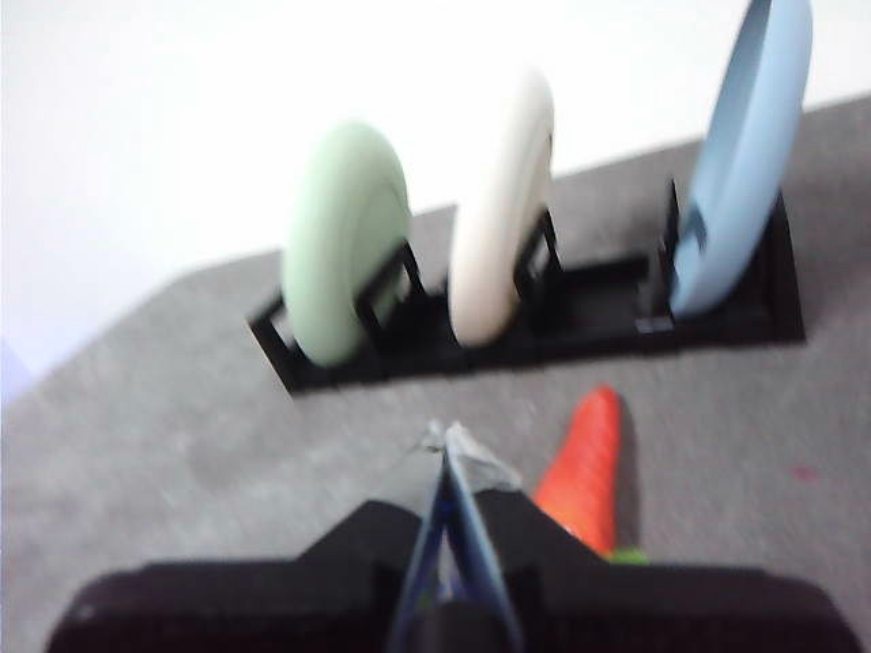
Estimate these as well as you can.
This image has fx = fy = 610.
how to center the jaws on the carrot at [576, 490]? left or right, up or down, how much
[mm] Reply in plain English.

To center the carrot at [576, 490] on the tool axis, the gripper moves 61 mm to the right and 103 mm down.

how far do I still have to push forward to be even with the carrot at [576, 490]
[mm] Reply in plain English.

Looking down the gripper's axis, the fingertips are behind the carrot at [576, 490] by 122 mm.

